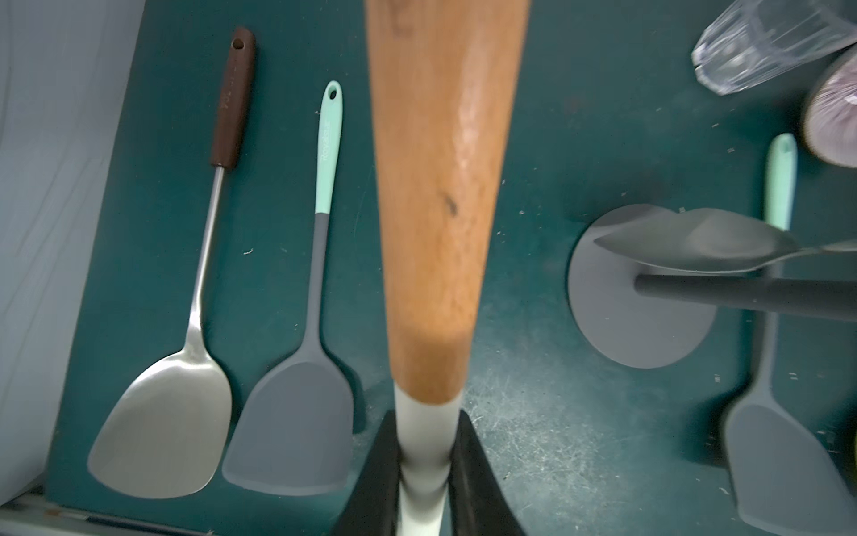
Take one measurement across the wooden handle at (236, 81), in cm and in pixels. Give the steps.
True span ≈ 11.5 cm
Endpoints: (222, 166), (246, 28)
Span in the image = √((246 - 222)² + (166 - 28)²) = 140 px
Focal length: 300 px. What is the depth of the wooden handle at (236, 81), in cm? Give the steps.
Distance = focal length · true span / span in the image = 300 · 11.5 / 140 = 24.6 cm
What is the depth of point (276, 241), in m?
0.268
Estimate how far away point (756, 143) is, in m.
0.283
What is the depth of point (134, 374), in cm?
26.2
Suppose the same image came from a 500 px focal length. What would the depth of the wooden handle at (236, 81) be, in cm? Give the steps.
Distance = focal length · true span / span in the image = 500 · 11.5 / 140 = 41.1 cm
